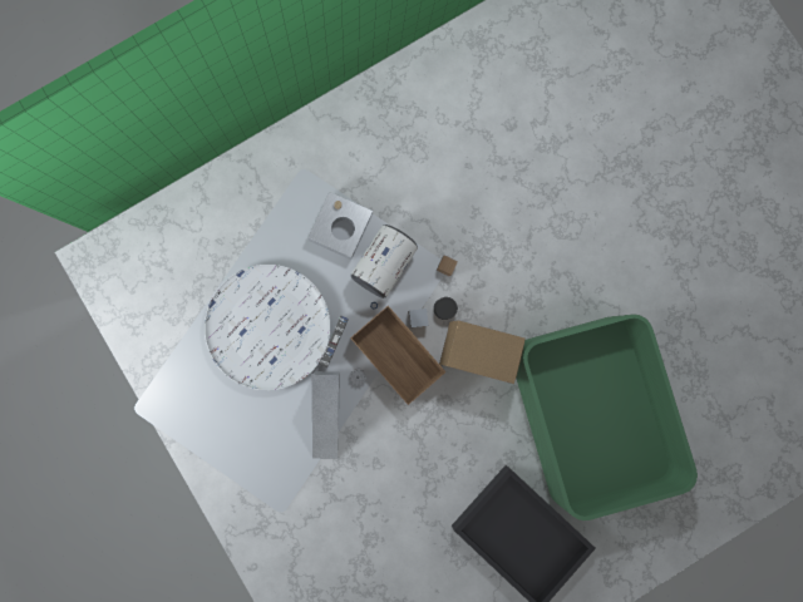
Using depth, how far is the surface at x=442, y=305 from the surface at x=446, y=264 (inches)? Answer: 3 inches
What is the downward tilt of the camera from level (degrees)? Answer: 84°
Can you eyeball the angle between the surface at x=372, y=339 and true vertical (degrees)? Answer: 90°
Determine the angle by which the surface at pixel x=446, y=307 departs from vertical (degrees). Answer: 90°
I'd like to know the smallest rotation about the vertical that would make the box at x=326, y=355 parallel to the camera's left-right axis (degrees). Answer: 67°
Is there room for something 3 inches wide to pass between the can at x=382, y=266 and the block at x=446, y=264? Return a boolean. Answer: false
